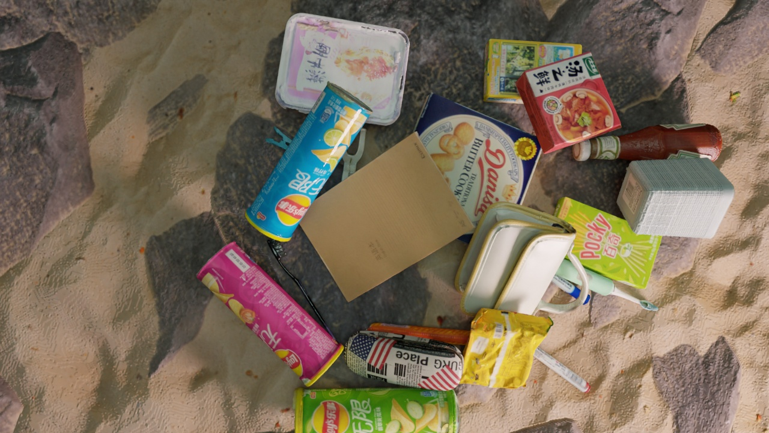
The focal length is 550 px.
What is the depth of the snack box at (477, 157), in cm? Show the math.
Edge pixels: (415, 127), (531, 177)
Real span across the line of sight ≈ 18.1 cm
Span in pixels = sqrt((531 - 415)^2 + (177 - 127)^2) = 126 px
Depth = focal length * real span / span in pixels = 550 * 18.1 / 126 = 79.0 cm
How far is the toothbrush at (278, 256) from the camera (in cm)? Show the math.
Edge pixels: (275, 240), (331, 337)
Real span across the line of sight ≈ 15.8 cm
Span in pixels = sqrt((331 - 275)^2 + (337 - 240)^2) = 112 px
Depth = focal length * real span / span in pixels = 550 * 15.8 / 112 = 77.6 cm
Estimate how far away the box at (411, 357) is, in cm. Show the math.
Edge pixels: (345, 351), (462, 370)
Real span across the line of sight ≈ 16.2 cm
Span in pixels = sqrt((462 - 345)^2 + (370 - 351)^2) = 119 px
Depth = focal length * real span / span in pixels = 550 * 16.2 / 119 = 74.9 cm
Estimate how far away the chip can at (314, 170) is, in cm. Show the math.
Edge pixels: (352, 95), (263, 234)
Real span across the line of sight ≈ 21.8 cm
Span in pixels = sqrt((352 - 263)^2 + (234 - 95)^2) = 165 px
Depth = focal length * real span / span in pixels = 550 * 21.8 / 165 = 72.7 cm
